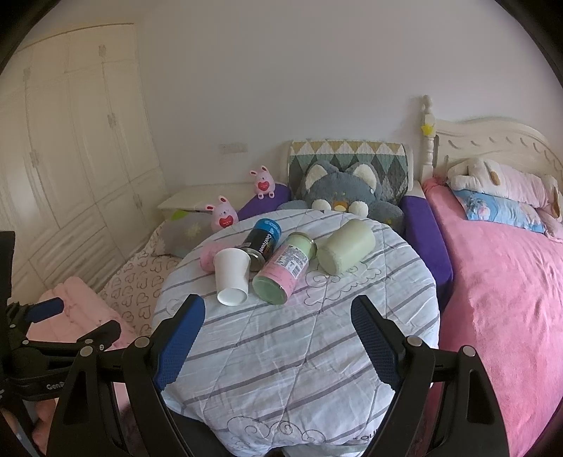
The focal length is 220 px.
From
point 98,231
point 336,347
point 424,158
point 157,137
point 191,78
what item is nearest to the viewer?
point 336,347

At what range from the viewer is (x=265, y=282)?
0.993ft

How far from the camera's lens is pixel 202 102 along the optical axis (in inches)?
45.26

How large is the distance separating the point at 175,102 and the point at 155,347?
1666mm

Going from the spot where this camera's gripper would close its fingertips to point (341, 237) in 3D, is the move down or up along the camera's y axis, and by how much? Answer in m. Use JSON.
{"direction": "up", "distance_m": 0.039}

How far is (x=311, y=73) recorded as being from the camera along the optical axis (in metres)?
0.858

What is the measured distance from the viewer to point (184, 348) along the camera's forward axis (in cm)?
8.3

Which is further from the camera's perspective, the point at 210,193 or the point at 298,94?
the point at 210,193

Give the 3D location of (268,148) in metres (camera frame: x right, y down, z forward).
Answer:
(-0.054, -0.544, 1.216)

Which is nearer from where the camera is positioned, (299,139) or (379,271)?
(379,271)

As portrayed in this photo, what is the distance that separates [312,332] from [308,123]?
1.079m

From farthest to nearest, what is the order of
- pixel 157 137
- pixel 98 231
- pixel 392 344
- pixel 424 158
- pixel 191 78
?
pixel 157 137 > pixel 98 231 > pixel 191 78 > pixel 424 158 > pixel 392 344

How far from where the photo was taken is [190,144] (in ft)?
4.558

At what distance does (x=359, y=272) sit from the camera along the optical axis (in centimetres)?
34.8

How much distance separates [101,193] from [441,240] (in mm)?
1965

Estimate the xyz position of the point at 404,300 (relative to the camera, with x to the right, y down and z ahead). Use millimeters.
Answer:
(193, 92, 282)

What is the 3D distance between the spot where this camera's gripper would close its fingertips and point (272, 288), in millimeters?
180

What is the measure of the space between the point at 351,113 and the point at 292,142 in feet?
1.171

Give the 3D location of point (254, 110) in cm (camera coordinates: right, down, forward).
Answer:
(-13.2, -74.8, 109.4)

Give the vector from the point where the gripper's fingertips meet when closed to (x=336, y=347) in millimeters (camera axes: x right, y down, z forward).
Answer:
(74, 101, 114)

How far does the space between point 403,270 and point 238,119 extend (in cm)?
122.8

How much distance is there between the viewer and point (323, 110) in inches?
38.02

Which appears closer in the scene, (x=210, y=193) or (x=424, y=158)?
(x=424, y=158)

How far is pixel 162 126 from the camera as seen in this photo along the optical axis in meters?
1.362

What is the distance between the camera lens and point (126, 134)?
4.141 ft

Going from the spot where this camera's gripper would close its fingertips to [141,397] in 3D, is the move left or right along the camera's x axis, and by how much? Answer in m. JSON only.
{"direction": "left", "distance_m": 0.042}

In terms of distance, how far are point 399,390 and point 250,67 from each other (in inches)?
53.24
